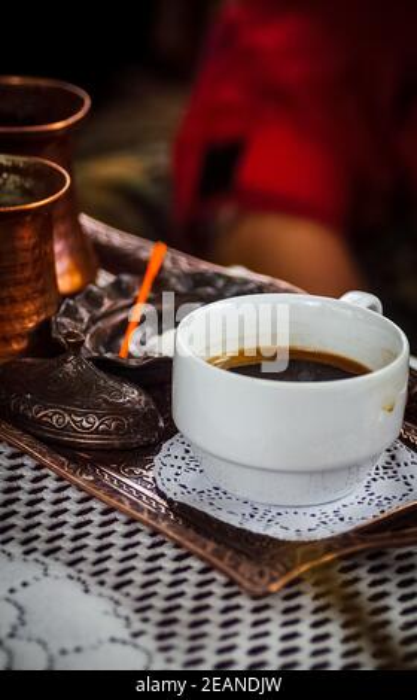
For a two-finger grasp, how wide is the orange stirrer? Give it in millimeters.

4 millimetres

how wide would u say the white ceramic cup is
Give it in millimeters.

80 millimetres

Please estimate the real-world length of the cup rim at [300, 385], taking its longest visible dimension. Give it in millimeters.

77 millimetres

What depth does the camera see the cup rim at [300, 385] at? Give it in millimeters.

513 millimetres

